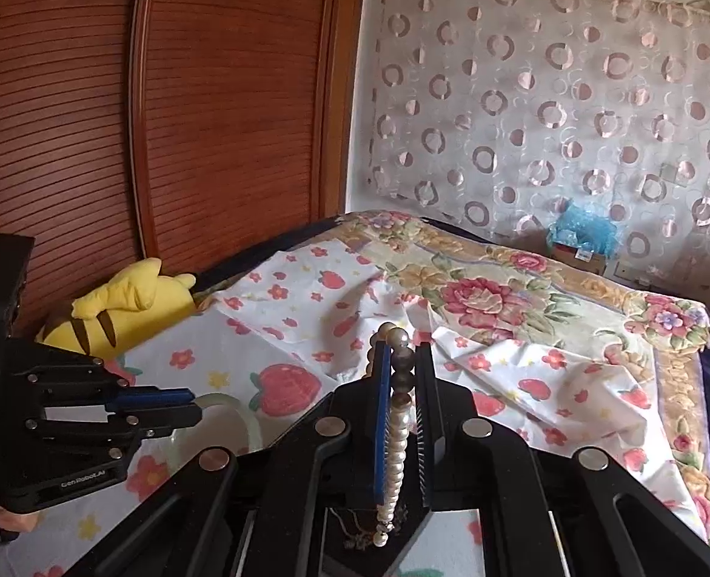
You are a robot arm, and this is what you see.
farther from viewpoint point (x=532, y=50) vs point (x=271, y=299) = point (x=532, y=50)
front-most of point (x=686, y=103), point (x=628, y=423) = point (x=628, y=423)
3D distance between point (x=271, y=299) and point (x=119, y=294) (centimeters) = 39.1
point (x=119, y=294) range from camera (centimeters) = 60.0
